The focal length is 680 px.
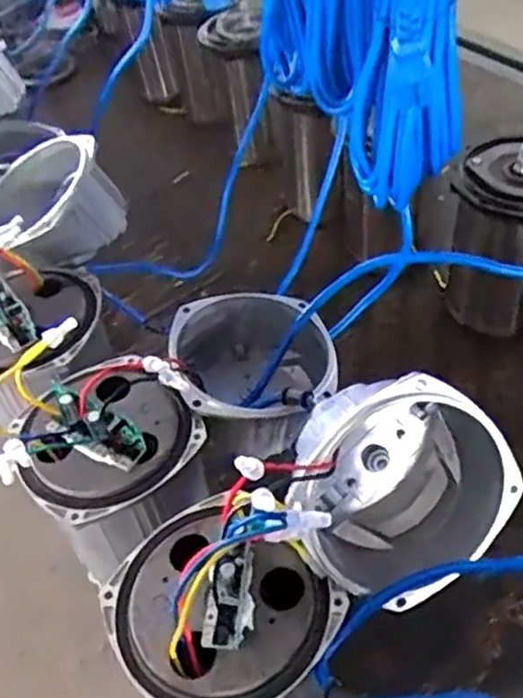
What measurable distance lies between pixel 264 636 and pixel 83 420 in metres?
0.205

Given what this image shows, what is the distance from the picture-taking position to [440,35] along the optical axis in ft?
1.564

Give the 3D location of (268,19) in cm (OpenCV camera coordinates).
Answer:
(0.7, -31.5, 66.1)

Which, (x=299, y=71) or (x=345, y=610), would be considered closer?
(x=345, y=610)

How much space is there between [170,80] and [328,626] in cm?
114.2

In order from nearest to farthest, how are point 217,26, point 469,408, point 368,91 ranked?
point 469,408 < point 368,91 < point 217,26

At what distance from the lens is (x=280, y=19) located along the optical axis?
66.2 centimetres

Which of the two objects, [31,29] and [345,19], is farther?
[31,29]

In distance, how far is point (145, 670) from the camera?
0.382 metres

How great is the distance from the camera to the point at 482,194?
71.1cm

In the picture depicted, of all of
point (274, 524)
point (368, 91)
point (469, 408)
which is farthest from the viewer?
point (368, 91)

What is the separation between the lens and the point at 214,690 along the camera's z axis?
379mm

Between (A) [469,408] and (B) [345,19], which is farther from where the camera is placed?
(B) [345,19]

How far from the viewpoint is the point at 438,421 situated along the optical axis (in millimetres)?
472

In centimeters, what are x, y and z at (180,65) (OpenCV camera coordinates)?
(-14.6, -51.5, 125.8)

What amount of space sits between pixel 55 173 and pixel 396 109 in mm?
361

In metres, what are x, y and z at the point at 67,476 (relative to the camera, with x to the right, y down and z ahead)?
(-0.138, 0.091, 0.492)

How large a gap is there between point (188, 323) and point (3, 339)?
0.516ft

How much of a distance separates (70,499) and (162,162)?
1.062 metres

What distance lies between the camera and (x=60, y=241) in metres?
0.642

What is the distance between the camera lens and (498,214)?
0.723 metres

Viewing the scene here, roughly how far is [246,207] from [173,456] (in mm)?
681

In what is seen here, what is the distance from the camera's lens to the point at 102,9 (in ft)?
4.669
